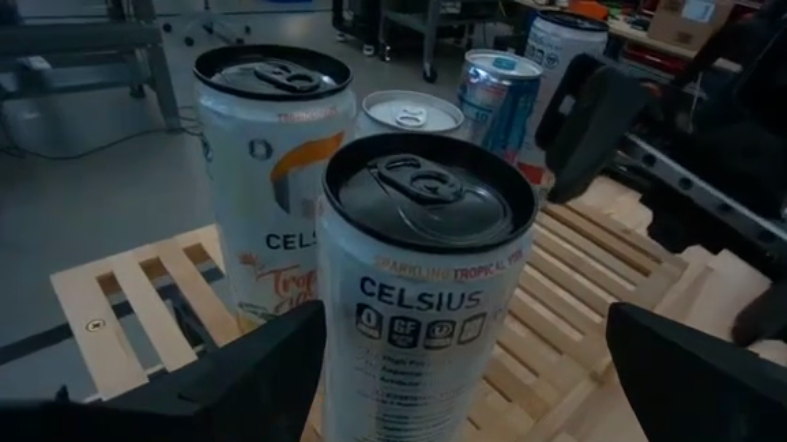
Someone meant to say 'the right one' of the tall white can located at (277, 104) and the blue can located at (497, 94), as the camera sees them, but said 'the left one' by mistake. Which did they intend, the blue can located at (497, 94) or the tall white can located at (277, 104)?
the blue can
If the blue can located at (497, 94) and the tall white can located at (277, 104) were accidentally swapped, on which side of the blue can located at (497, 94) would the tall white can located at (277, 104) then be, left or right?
right
